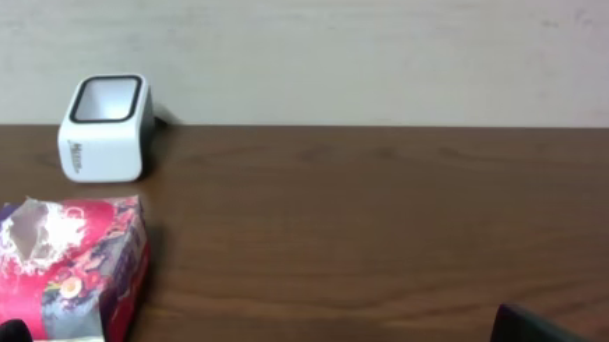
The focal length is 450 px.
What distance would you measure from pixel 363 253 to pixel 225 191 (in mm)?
162

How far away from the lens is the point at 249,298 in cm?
33.4

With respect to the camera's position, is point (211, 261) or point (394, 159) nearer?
point (211, 261)

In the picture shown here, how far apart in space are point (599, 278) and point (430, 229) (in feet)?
0.414

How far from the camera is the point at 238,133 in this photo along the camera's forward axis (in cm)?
59.5

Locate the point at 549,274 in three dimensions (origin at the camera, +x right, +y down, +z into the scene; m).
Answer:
(0.188, 0.080, 0.368)

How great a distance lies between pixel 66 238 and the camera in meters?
0.298

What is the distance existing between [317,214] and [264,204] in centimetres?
5.4

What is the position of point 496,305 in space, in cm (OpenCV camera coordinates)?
(13.6, 9.7, 33.7)

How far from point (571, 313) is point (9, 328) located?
1.166 feet

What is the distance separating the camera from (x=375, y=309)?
0.328 meters

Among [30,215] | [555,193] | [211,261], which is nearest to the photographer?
[30,215]

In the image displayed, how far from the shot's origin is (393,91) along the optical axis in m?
0.598

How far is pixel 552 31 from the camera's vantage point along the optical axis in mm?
564

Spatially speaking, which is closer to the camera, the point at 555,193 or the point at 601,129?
the point at 555,193

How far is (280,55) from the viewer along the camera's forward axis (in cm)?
57.6

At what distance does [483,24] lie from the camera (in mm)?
560

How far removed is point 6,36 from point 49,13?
7.5cm

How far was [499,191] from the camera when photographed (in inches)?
18.71

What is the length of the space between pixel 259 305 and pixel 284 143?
276mm

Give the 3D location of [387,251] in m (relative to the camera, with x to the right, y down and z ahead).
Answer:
(0.068, 0.068, 0.386)

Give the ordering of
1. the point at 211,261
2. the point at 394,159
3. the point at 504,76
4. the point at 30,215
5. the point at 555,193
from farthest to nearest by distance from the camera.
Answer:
the point at 504,76, the point at 394,159, the point at 555,193, the point at 211,261, the point at 30,215

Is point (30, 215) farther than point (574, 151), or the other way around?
point (574, 151)
